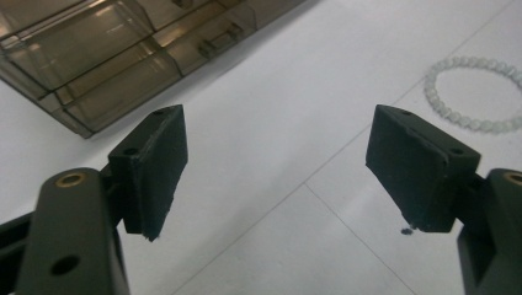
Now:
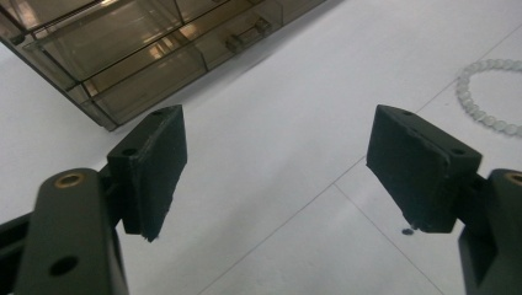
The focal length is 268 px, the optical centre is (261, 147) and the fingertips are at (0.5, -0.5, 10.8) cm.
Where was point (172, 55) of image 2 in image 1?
[146, 62]
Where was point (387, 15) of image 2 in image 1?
[358, 16]
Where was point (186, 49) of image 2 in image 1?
[160, 55]
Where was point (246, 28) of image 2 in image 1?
[218, 34]
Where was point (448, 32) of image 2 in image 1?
[417, 32]
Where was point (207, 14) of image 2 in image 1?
[180, 20]
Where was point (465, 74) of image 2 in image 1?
[433, 72]
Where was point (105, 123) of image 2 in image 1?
[81, 130]
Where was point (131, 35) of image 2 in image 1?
[105, 42]
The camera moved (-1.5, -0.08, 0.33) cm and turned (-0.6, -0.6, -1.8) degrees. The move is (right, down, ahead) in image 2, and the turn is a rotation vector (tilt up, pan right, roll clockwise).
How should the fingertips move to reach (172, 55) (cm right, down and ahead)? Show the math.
Same point in image 1: (146, 62)
Lens distortion: small
Without the rotation = (146, 62) rotated by (0.6, 0.6, 1.8) degrees = (152, 56)
Parallax in x = 152 - 172 = -20 px
Pixels from centre = 152 - 261 = -109 px
Depth = (focal length * move right - pixels from centre * move ahead) / parallax = (268 * (-1.5) - (-109) * 0.33) / (-20) = (-402 - (-35.97)) / (-20) = -366.03 / (-20) = 18.3 cm
Right of the camera = (x - centre x) * depth / focal length = (172 - 261) * 18.3 / 268 = -6.1 cm
Down from the camera = (y - centre y) * depth / focal length = (55 - 147) * 18.3 / 268 = -6.3 cm
From the fingertips = (right, down, depth) - fingertips = (-6.1, -6.3, 18.3) - (0.5, -0.5, 10.8) = (-6.6, -5.8, 7.5) cm
Between the fingers? no
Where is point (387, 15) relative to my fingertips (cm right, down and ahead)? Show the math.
Same point in image 1: (358, 16)
Lens distortion: small
Without the rotation = (358, 16) rotated by (0.6, 0.6, 1.8) degrees = (366, 15)
Parallax in x = 366 - 387 = -21 px
Pixels from centre = 366 - 261 = 105 px
Depth = (focal length * move right - pixels from centre * move ahead) / parallax = (268 * (-1.5) - 105 * 0.33) / (-21) = (-402 - 34.65) / (-21) = -436.65 / (-21) = 20.8 cm
Right of the camera: about 9.9 cm
Down from the camera: about -10.4 cm
From the fingertips = (right, down, depth) - fingertips = (9.9, -10.4, 20.8) - (0.5, -0.5, 10.8) = (9.4, -9.9, 10.0) cm
Between the fingers? no
